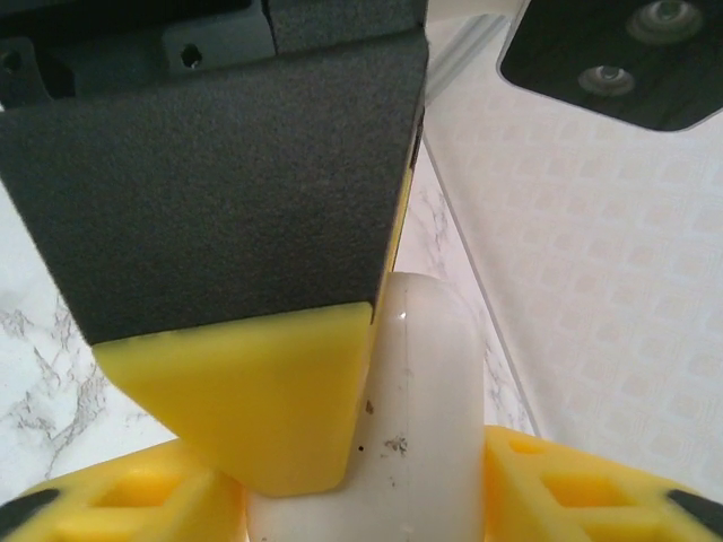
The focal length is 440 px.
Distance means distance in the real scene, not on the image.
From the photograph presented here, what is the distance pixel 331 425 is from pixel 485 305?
57.9cm

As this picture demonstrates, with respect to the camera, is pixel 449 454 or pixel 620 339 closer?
pixel 449 454

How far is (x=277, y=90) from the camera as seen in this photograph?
0.145ft

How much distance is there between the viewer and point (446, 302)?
80mm

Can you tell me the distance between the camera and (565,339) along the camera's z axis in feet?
1.85

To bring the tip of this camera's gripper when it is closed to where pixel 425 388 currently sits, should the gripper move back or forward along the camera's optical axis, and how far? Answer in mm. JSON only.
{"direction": "back", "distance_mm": 17}

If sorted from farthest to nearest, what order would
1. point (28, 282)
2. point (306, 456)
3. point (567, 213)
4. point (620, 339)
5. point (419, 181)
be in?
point (419, 181), point (567, 213), point (620, 339), point (28, 282), point (306, 456)

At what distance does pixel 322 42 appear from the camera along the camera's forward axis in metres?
0.05

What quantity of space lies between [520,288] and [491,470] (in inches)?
22.74

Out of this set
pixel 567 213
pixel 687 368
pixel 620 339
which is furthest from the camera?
pixel 567 213

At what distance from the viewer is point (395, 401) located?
0.248 feet

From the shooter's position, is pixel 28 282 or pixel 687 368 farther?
pixel 687 368

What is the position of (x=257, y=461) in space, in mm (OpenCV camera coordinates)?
(-16, 29, 67)

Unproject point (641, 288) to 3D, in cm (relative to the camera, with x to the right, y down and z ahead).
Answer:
(31.4, 2.0, 49.6)

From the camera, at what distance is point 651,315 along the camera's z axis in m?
0.48

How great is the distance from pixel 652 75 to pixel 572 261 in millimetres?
531

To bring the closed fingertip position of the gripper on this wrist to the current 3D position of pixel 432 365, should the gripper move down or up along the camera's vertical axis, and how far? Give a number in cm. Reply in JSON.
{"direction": "up", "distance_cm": 1.9}

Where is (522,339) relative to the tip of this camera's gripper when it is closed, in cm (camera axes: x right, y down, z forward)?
(22.0, 5.9, 51.9)

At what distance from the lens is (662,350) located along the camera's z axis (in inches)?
18.61

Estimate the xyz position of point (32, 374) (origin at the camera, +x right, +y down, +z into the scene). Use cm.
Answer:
(-20.6, 6.4, 27.2)

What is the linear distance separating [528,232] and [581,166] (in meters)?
0.11

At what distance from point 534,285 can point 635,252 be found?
0.13 metres

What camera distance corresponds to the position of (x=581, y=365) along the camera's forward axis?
544 mm

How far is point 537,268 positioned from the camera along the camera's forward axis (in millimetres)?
603

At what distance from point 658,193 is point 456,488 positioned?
1.750 ft

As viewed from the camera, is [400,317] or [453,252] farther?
[453,252]

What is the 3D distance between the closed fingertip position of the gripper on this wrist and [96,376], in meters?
0.27
